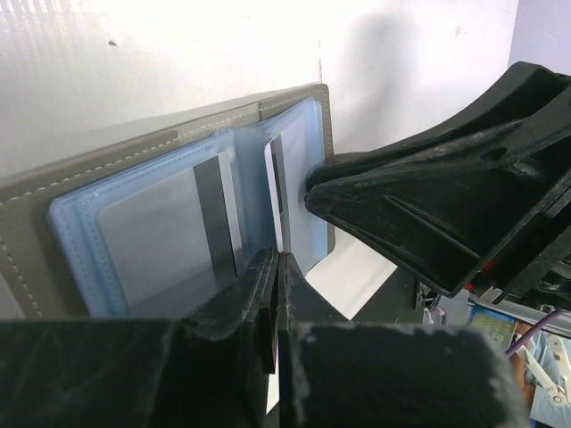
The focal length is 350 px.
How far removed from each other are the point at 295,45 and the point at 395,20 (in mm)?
110

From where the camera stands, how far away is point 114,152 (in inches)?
4.29

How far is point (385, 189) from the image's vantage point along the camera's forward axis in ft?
0.518

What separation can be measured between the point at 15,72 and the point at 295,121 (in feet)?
0.345

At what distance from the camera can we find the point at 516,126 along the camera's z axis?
5.65 inches

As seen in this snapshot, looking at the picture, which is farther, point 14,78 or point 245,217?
point 245,217

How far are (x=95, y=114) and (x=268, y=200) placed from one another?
0.070 metres

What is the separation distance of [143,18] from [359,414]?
123mm

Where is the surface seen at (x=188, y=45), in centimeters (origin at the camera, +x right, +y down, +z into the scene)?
(-3.5, -6.1, 12.2)

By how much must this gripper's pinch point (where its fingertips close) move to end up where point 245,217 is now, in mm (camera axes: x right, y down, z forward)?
(-14, -16, 2)

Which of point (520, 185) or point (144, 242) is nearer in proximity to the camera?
point (144, 242)

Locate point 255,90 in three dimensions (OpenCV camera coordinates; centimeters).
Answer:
(-1.5, -5.5, 15.0)

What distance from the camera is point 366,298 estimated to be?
0.979 ft

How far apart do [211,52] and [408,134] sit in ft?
0.678

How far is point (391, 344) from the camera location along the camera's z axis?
3.2 cm

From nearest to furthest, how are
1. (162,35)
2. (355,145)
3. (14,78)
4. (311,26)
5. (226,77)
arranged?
(14,78)
(162,35)
(226,77)
(311,26)
(355,145)

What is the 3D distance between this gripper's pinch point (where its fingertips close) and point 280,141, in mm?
49

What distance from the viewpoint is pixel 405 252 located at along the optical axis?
6.55 inches

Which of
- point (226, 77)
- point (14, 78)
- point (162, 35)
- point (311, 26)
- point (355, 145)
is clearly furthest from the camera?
point (355, 145)

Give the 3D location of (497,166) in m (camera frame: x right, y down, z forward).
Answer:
(0.083, -0.020, 0.138)

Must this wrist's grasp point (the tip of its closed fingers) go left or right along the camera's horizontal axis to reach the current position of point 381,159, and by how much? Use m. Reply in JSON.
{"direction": "right", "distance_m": 0.051}

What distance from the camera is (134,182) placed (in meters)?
0.109

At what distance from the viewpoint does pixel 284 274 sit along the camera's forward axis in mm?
110

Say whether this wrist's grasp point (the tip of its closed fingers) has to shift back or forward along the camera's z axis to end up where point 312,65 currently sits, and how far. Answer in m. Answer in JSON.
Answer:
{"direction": "forward", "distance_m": 0.027}

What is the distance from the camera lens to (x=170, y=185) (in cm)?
11.9

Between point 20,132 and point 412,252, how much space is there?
154mm

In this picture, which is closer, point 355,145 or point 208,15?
point 208,15
